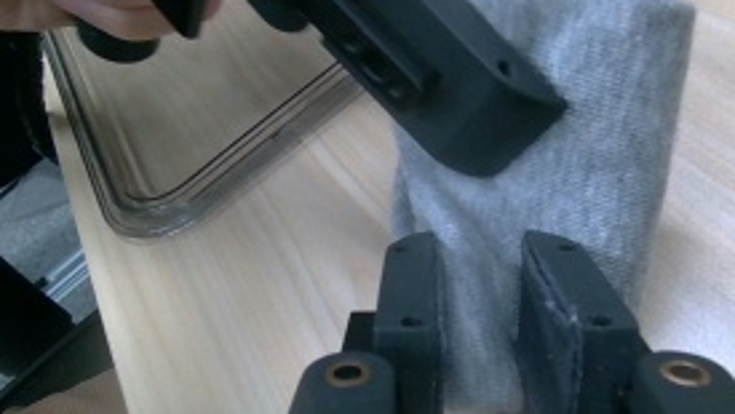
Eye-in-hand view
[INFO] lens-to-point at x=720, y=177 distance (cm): 12
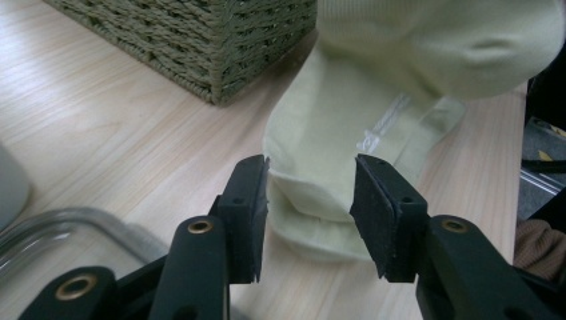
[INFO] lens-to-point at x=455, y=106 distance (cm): 23
